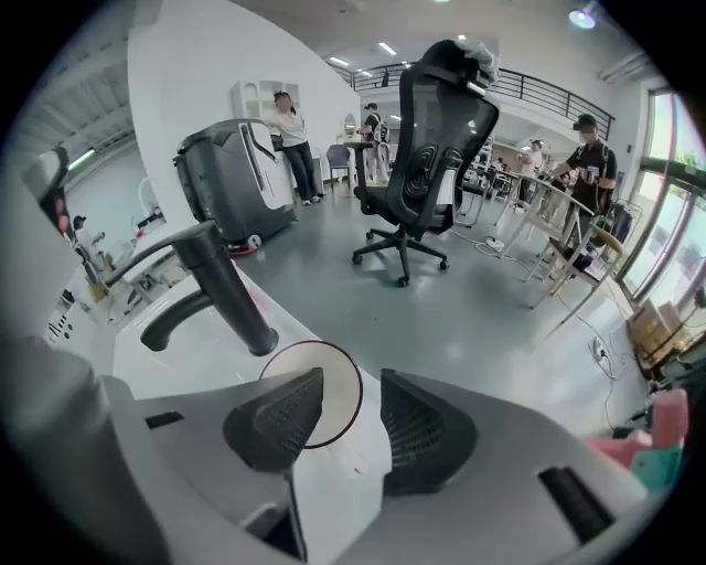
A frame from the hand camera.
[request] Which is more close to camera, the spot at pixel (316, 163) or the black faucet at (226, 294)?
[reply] The black faucet at (226, 294) is closer.
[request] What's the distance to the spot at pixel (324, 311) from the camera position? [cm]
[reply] Its depth is about 88.0 cm.
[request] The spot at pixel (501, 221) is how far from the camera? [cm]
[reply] Looks like 192.8 cm.
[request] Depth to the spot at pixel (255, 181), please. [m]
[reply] 1.112 m, roughly.
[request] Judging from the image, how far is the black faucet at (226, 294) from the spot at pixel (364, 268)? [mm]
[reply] roughly 1011 mm
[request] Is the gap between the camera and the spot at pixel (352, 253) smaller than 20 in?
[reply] no
